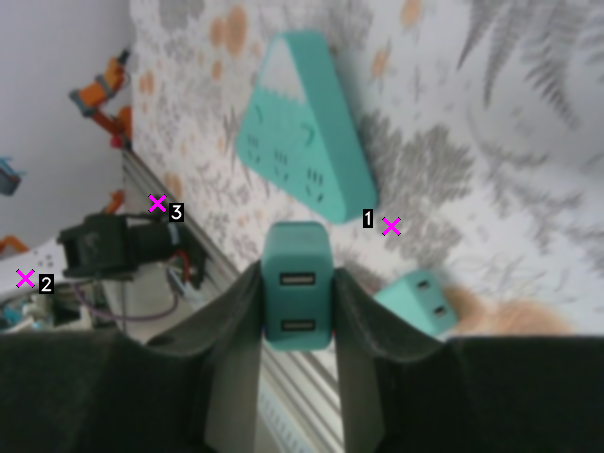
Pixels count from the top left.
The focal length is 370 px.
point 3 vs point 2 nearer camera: Point 2
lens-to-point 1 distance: 259 mm
